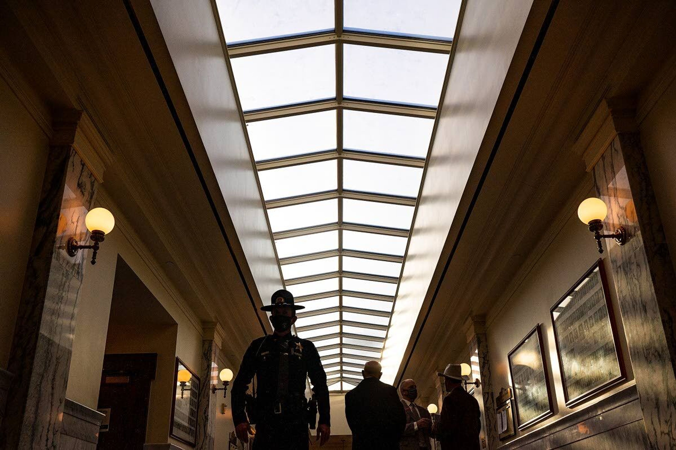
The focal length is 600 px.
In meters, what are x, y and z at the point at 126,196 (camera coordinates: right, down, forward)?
(-2.45, -0.33, 6.97)

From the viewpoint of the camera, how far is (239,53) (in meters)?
8.12

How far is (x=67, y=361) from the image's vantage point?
5340 millimetres

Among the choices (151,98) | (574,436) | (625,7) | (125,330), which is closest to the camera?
(625,7)

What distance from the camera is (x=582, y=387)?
6977 millimetres

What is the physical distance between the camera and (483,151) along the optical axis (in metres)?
6.77

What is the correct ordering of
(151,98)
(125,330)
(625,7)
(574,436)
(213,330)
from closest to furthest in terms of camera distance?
(625,7) → (151,98) → (574,436) → (125,330) → (213,330)

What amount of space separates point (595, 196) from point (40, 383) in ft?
18.7

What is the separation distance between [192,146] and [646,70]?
4.54 metres

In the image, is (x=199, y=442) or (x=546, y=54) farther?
(x=199, y=442)

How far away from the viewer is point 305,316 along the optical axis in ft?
59.2

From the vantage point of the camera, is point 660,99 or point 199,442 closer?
point 660,99

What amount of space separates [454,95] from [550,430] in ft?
15.1

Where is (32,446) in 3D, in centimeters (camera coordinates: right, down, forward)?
(-235, 170, 463)

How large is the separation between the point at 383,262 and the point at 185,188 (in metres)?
8.23

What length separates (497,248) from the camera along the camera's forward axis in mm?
8852

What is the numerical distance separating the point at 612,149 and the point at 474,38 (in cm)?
224

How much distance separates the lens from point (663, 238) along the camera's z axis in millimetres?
5082

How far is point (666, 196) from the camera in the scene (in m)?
5.09

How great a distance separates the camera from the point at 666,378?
4723mm

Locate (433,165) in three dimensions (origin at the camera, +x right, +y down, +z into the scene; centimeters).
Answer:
(159, -99, 1005)

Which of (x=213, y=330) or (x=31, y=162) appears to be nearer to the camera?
(x=31, y=162)

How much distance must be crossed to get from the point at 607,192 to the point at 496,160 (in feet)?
4.53
